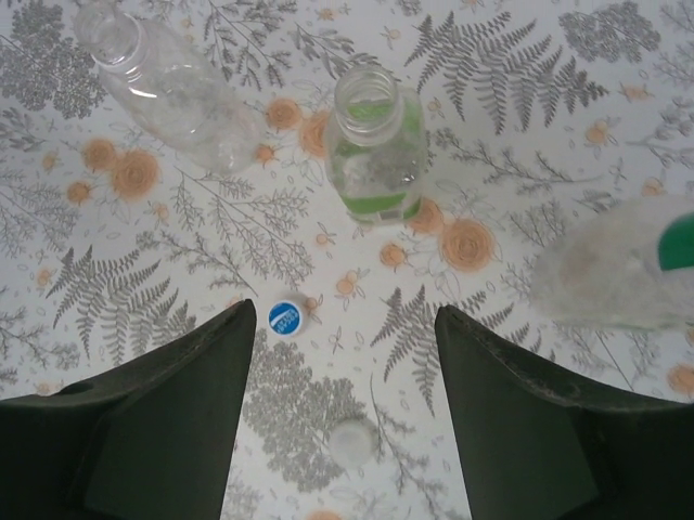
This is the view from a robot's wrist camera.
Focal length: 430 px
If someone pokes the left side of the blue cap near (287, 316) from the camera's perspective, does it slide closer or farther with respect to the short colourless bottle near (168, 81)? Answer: farther
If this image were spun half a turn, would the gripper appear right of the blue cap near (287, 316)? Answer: no
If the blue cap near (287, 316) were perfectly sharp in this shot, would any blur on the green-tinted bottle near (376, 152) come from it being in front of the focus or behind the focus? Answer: in front of the focus
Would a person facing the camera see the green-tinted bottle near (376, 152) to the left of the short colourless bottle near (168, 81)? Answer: yes
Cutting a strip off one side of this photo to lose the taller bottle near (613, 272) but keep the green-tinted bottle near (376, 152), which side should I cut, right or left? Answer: right
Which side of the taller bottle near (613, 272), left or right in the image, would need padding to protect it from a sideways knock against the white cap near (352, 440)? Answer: left
